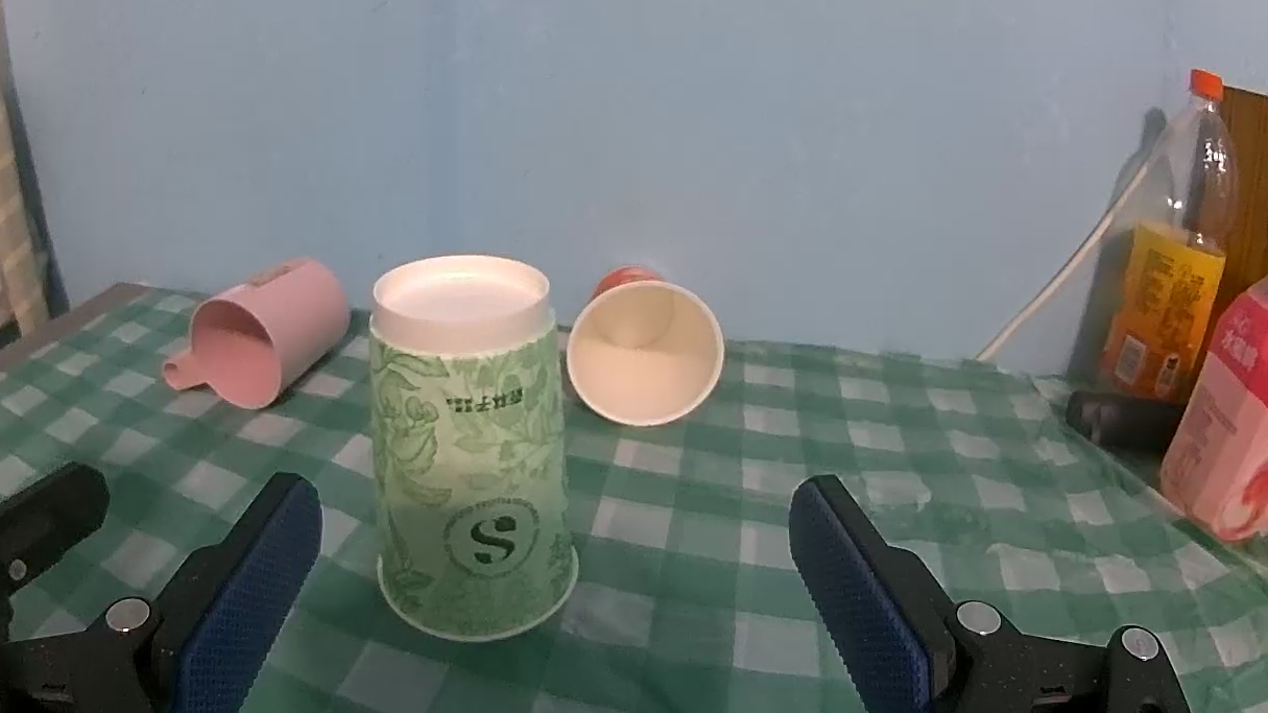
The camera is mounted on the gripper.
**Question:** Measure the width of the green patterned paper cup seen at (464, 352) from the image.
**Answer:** About 6.3 centimetres.

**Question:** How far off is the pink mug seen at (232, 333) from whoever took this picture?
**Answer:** About 38.3 centimetres.

